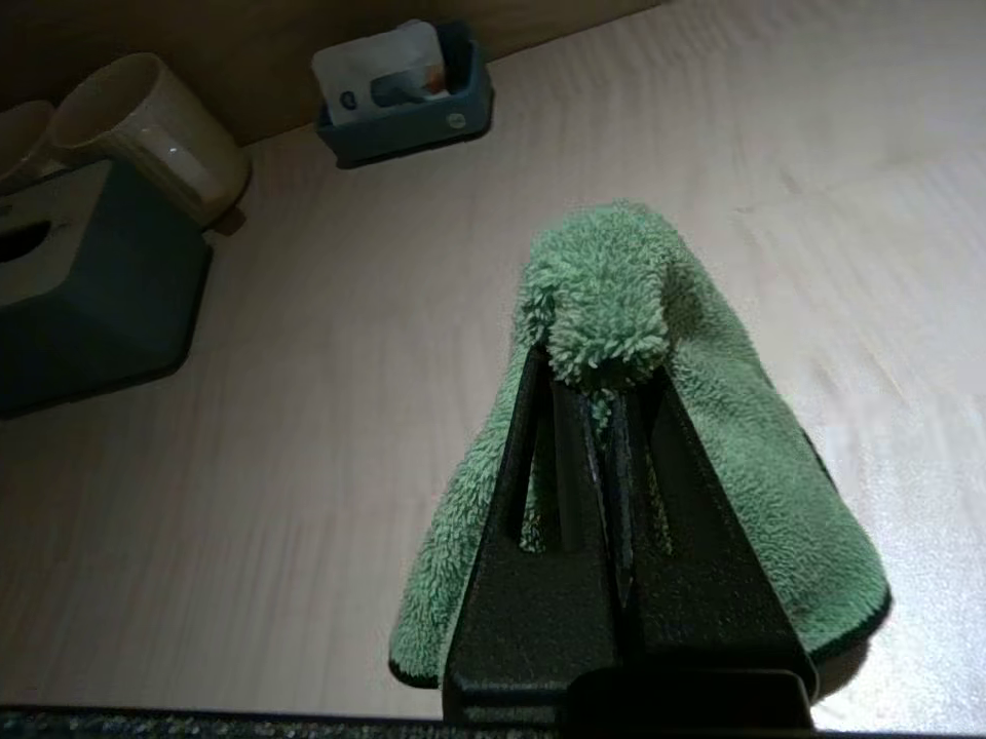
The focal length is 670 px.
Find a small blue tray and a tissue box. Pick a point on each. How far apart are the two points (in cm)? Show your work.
Small blue tray: pixel (445, 121), depth ≈ 44.2 cm
Tissue box: pixel (39, 306), depth ≈ 36.0 cm
Offset in the image plane ≈ 24.8 cm
Depth offset = 44.2 - 36.0 = 8.2 cm
Total distance = sqrt(offset in the image plane^2 + depth offset^2) = sqrt(24.8^2 + 8.2^2) = 26.1 cm
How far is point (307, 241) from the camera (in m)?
0.454
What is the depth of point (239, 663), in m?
0.314
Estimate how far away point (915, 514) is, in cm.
25.9
